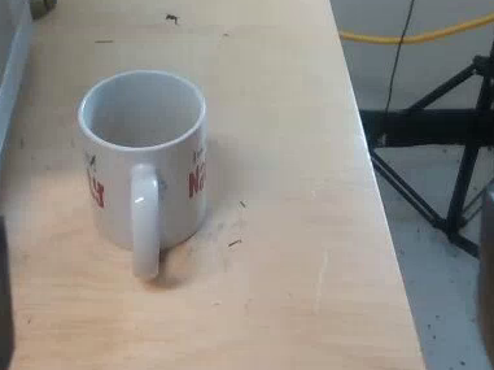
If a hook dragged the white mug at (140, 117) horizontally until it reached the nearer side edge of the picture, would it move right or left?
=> Left.
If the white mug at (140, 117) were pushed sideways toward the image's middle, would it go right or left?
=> Right.
